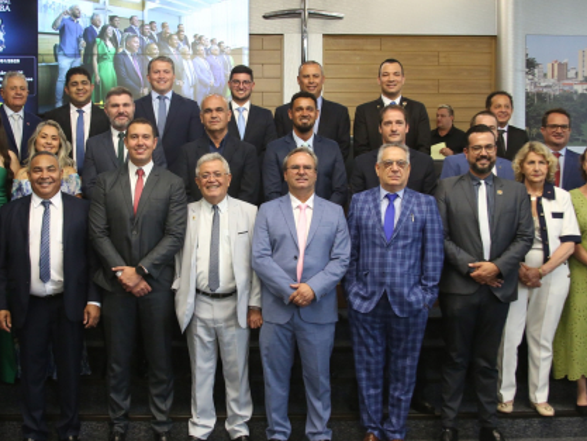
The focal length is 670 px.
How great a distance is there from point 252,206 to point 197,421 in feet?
4.01

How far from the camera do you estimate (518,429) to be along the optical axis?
156 inches

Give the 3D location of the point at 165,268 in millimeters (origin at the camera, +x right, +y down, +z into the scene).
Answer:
(-692, 259, 3560)

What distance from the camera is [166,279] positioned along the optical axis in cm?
356

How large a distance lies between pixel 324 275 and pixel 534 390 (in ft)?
5.00

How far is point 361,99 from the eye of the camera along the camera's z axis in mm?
7161

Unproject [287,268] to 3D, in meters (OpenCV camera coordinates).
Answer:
(-0.03, 0.25, 3.50)

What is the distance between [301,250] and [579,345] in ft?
5.93

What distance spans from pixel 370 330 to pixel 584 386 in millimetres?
1482

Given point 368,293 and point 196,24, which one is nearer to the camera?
point 368,293

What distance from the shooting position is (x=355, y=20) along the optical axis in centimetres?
711

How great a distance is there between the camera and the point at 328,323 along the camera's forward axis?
3.56 metres

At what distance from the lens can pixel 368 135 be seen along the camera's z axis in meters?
4.78

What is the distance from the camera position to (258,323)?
3603 mm

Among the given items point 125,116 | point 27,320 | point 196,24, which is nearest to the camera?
point 27,320

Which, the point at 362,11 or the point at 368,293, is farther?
the point at 362,11

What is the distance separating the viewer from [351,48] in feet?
23.4

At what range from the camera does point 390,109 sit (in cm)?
407

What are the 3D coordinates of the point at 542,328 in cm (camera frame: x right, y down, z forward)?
(143, 63, 393)

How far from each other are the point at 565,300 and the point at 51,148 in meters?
3.17

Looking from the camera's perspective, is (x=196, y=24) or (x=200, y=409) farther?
(x=196, y=24)

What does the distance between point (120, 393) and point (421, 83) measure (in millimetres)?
4928

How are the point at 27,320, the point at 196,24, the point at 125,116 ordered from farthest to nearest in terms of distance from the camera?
the point at 196,24 > the point at 125,116 > the point at 27,320
